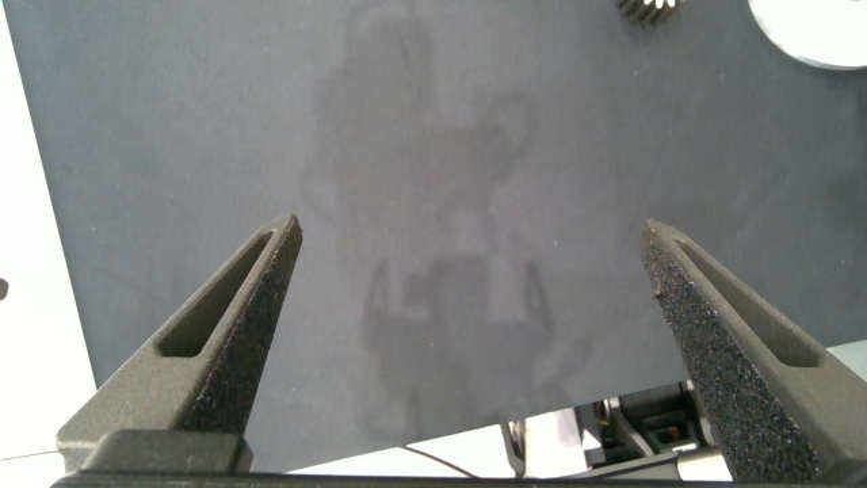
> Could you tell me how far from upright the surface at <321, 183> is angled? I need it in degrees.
90 deg
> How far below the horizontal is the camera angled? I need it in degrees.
89 deg
